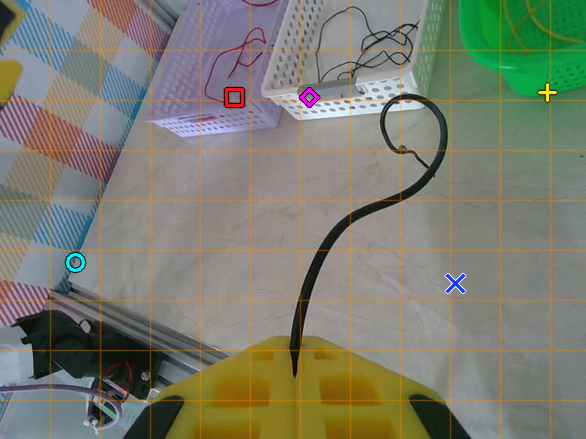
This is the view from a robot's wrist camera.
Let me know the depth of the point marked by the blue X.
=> Approx. 0.356m.
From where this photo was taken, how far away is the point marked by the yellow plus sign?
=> Approx. 0.357m.
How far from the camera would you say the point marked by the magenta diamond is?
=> Approx. 0.451m.
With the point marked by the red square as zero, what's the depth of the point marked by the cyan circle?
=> Approx. 0.111m.
